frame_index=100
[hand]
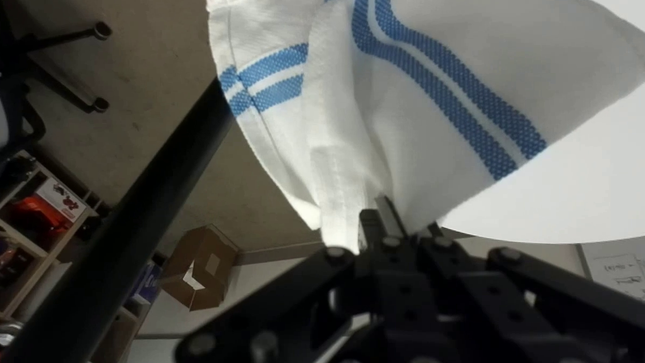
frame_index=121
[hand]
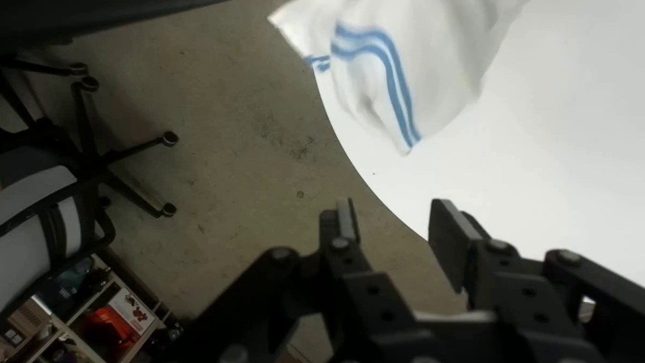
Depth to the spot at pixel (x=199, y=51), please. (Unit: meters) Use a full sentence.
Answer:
Looking through the camera, the spot at pixel (x=199, y=51) is about 1.521 meters away.
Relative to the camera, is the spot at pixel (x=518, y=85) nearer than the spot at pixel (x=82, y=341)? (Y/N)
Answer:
Y
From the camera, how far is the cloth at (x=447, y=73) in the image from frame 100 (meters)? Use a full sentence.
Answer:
Seen from the camera, the cloth at (x=447, y=73) in the image from frame 100 lies at a depth of 0.169 meters.
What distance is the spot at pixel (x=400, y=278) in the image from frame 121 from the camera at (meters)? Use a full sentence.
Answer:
The spot at pixel (x=400, y=278) in the image from frame 121 sits 1.778 meters from the camera.
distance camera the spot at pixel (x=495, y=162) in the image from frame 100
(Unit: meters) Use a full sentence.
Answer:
The camera sees the spot at pixel (x=495, y=162) in the image from frame 100 at a depth of 0.153 meters.
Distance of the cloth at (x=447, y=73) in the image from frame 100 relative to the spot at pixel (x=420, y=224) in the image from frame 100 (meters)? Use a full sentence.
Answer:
The Euclidean distance from the spot at pixel (x=420, y=224) in the image from frame 100 to the cloth at (x=447, y=73) in the image from frame 100 measures 0.069 meters.
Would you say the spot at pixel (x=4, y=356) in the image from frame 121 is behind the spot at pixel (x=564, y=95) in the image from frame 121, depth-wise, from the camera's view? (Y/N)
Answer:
Y
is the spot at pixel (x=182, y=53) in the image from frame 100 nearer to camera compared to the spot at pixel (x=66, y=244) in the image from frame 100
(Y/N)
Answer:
Y
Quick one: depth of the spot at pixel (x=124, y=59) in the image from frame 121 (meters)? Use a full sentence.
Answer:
The spot at pixel (x=124, y=59) in the image from frame 121 sits 1.651 meters from the camera.
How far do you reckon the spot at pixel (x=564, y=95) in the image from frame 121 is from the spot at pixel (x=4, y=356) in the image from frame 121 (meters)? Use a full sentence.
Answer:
The segment joining the spot at pixel (x=564, y=95) in the image from frame 121 and the spot at pixel (x=4, y=356) in the image from frame 121 has a length of 2.252 meters.
